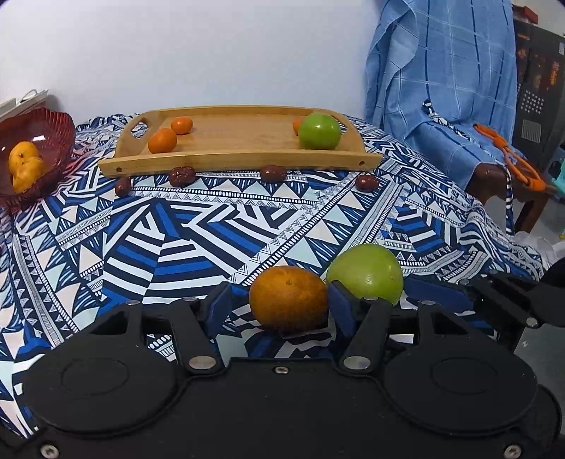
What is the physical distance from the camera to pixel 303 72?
2.137 feet

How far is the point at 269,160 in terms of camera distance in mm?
316

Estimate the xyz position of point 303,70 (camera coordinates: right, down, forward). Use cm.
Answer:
(6.4, -42.5, 64.9)

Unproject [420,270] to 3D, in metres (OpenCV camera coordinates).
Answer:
(0.132, 0.046, 0.223)

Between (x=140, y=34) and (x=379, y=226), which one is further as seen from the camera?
(x=140, y=34)

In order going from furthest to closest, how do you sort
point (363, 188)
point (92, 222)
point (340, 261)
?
point (363, 188), point (92, 222), point (340, 261)

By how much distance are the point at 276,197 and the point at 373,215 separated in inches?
4.26

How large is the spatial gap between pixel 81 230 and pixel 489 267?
1.355ft

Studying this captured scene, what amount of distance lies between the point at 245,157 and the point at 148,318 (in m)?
0.25

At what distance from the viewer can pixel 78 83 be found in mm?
474

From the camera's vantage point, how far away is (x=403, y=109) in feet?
2.06

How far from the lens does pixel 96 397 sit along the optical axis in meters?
0.04

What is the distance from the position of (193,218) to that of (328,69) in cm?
64.1

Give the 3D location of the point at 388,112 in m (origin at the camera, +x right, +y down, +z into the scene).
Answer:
(0.304, -0.312, 0.655)

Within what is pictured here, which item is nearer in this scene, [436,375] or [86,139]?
[436,375]

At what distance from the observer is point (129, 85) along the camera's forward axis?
0.54 meters

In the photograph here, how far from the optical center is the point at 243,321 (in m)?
0.17

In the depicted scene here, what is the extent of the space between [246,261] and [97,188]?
0.751 ft

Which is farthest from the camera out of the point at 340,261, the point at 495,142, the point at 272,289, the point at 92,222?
the point at 495,142

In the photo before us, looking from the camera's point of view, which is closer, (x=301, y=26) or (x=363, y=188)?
(x=363, y=188)

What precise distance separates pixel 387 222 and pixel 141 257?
0.819 ft

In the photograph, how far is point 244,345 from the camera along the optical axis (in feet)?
0.49

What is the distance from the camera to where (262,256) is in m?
0.22
